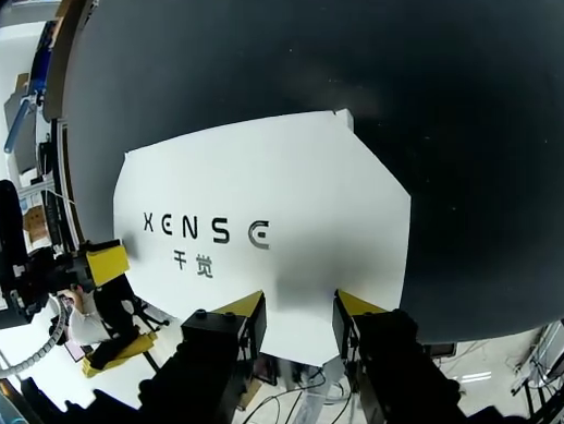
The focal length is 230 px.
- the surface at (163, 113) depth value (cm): 20.5
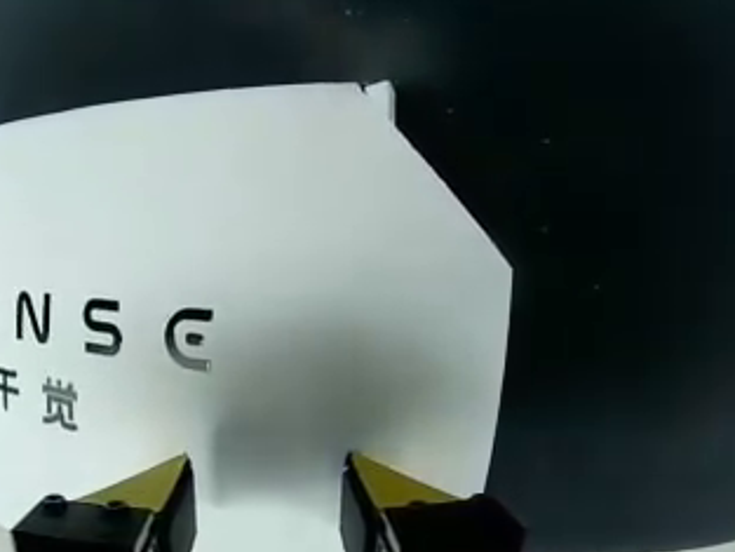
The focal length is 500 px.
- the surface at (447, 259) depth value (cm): 12.3
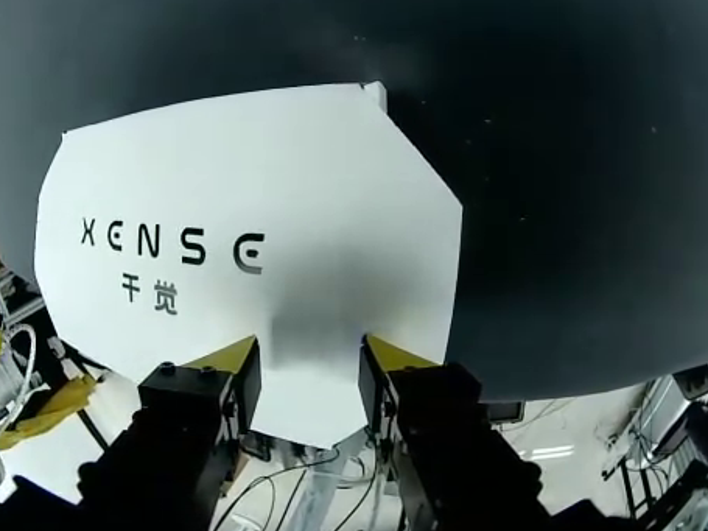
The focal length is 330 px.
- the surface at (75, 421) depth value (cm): 235.0
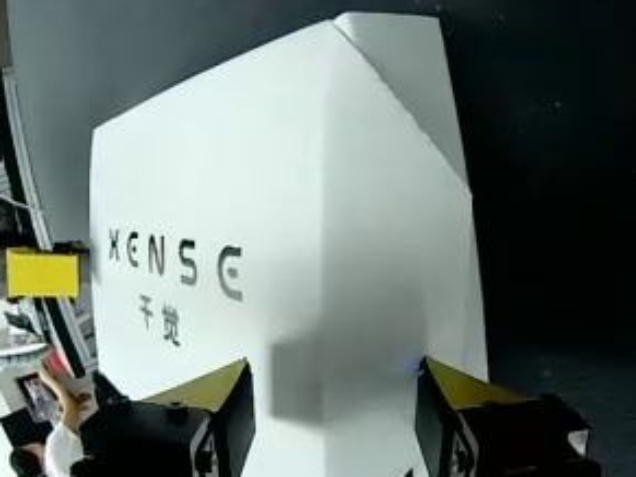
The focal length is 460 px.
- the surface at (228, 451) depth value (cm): 9.3
